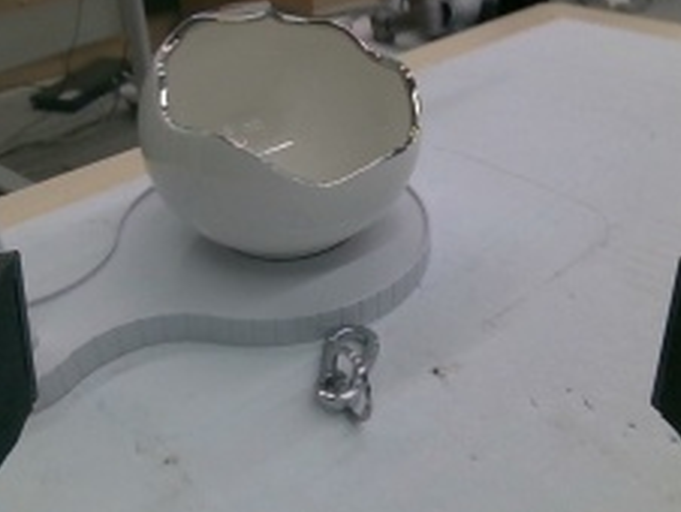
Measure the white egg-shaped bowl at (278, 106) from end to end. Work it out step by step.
Real size: about 12.5 cm
Edges: (143, 98), (411, 171)
Size in the image = sqrt((411 - 143)^2 + (171 - 98)^2) = 278 px
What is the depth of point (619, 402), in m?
0.256
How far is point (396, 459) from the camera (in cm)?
23.9
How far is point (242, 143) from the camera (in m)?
0.366
